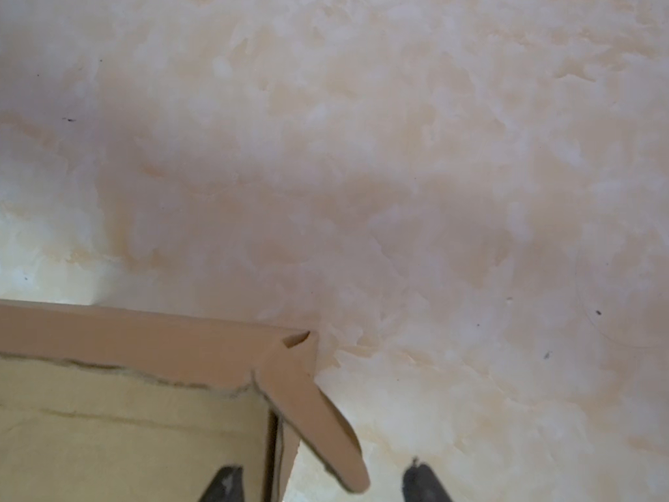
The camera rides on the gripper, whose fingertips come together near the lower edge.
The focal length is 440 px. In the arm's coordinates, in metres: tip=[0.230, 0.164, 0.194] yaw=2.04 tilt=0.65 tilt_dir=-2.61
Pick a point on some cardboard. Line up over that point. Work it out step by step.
Cardboard: at (66, 414)
Going straight down, the gripper lands at: (334, 384)
Offset right in the picture ≈ -0.080 m
Offset up in the picture ≈ 0.008 m (measured parallel to the ground, though from here the point appears below the landing spot)
Picture right, in the arm's axes = (cos(yaw), sin(yaw)) = (cos(2.04), sin(2.04)) = (-0.452, 0.892)
Picture up, in the arm's axes = (-sin(yaw), cos(yaw)) = (-0.892, -0.452)
Move = offset right × picture right + offset up × picture up = -0.080 × (-0.452, 0.892) + 0.008 × (-0.892, -0.452) = (0.029, -0.075) m
Target = tip + move = (0.230, 0.164) + (0.029, -0.075) = (0.259, 0.089) m
Distance to move = √(0.029² + (-0.075)²) = 0.080 m
Lined up to begin with (within 0.02 m)? 0.080 ≥ 0.02, so no
